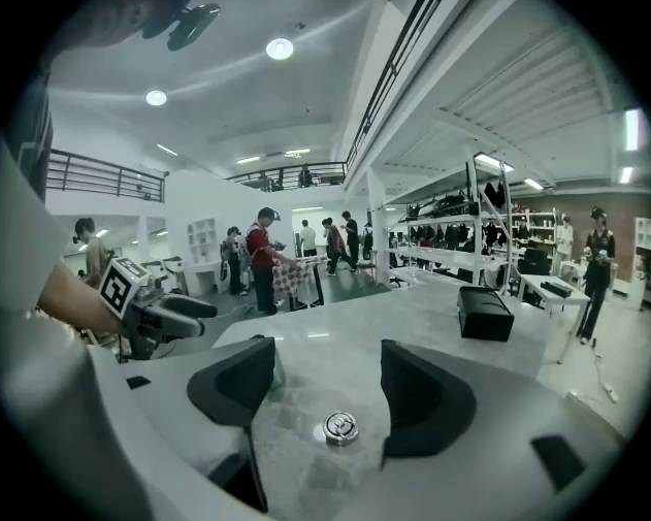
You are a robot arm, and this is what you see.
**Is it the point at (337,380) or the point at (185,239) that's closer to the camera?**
The point at (337,380)

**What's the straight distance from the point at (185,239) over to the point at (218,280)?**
5.2 ft

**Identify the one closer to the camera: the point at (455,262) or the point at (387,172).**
The point at (455,262)

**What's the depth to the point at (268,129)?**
16.2 ft

